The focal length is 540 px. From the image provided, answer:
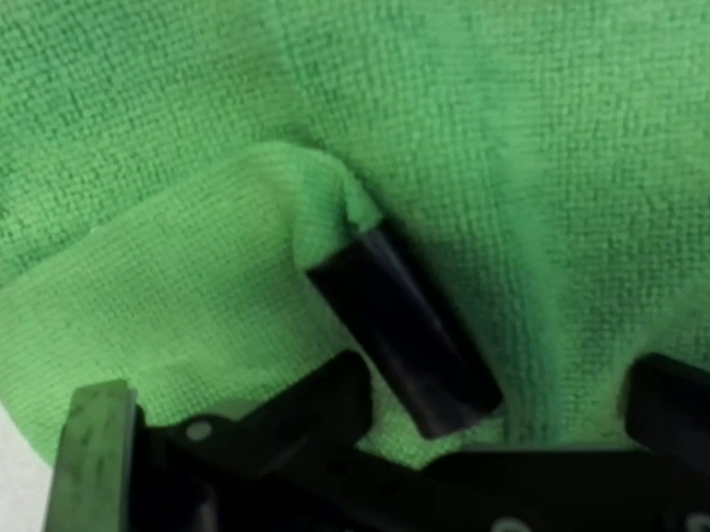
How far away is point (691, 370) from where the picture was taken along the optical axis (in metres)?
0.112

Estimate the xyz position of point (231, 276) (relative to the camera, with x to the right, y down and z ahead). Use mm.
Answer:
(-30, 3, 133)

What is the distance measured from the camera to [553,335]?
12.2 cm

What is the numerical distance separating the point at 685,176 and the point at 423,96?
57mm

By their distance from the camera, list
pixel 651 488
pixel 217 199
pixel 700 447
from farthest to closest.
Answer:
pixel 217 199 → pixel 700 447 → pixel 651 488

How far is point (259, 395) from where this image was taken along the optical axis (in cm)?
14.5

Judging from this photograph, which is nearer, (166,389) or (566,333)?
(566,333)

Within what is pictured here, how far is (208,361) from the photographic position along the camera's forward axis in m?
0.143

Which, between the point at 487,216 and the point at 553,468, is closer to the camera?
the point at 553,468

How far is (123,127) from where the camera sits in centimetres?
12.8

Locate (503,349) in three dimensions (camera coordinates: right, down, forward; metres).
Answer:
(0.034, 0.019, 0.123)

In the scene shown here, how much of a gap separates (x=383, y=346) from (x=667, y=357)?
2.48 inches

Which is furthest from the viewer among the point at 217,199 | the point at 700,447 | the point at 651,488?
the point at 217,199

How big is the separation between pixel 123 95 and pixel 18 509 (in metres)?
1.161

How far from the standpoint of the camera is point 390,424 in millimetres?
120

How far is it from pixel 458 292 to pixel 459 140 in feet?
0.112

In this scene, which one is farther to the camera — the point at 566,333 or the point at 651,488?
the point at 566,333

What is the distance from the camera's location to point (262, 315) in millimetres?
136

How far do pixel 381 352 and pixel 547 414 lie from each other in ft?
0.141

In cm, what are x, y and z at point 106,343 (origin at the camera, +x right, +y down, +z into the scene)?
(-6.3, 2.0, 14.3)

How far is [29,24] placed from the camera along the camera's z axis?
12.2 cm

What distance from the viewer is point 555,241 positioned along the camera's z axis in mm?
118

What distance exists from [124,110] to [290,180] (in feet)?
0.135
